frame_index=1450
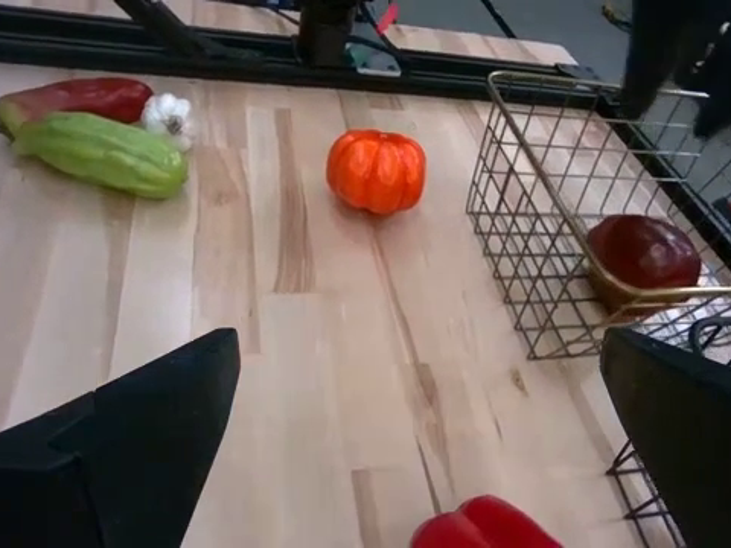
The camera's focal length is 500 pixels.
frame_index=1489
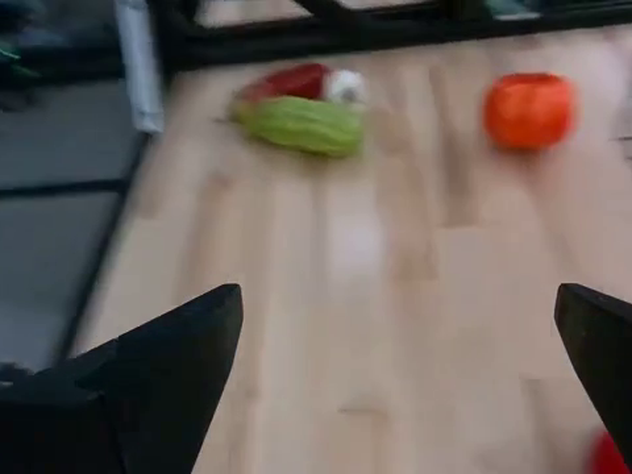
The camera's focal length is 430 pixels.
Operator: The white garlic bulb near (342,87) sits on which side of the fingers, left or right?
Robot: left
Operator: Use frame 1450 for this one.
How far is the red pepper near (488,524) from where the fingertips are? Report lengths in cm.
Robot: 15.8 centimeters
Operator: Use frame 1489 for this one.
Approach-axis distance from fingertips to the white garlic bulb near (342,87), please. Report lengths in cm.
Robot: 34.9 centimeters
